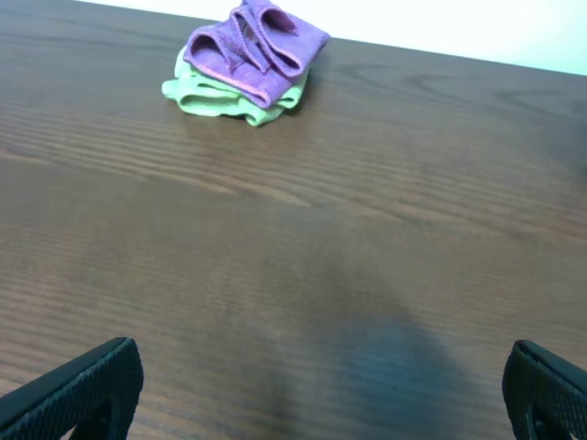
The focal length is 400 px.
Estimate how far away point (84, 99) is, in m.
0.398
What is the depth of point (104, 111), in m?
0.386
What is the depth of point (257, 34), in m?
0.350
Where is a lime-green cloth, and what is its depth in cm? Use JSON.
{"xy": [207, 98], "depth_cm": 37.8}
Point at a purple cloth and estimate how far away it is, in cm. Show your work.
Pixel: (256, 50)
Endpoints: (216, 24), (300, 74)
Size in the image = √((300 - 216)² + (74 - 24)²) = 98 px
True size ≈ 8.4 cm
Depth = focal length · true size / size in the image = 400 · 8.4 / 98 = 34.3 cm
